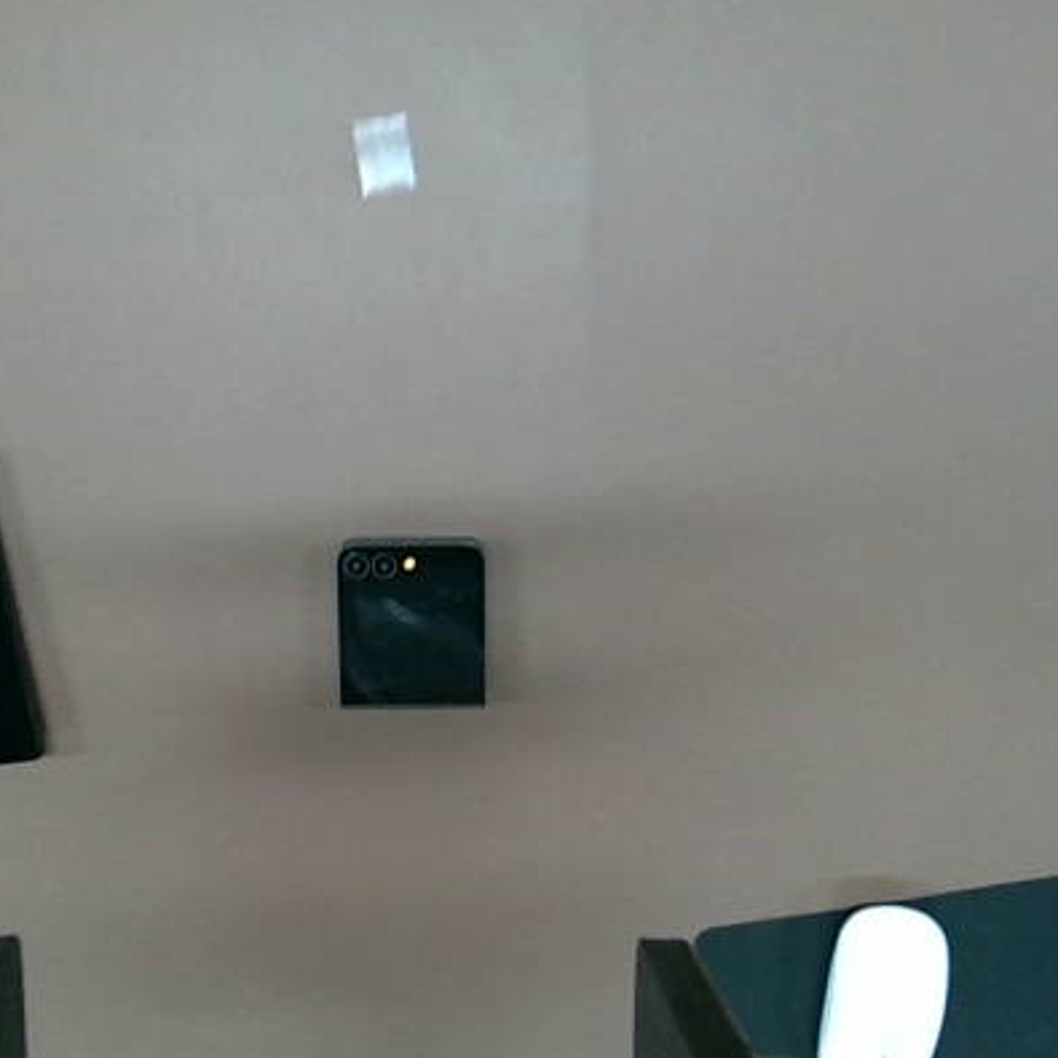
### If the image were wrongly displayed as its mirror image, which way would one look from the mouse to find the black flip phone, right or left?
right

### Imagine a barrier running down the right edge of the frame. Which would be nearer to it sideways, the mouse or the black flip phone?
the mouse

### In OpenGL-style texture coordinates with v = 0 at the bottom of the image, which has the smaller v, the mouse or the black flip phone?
the mouse

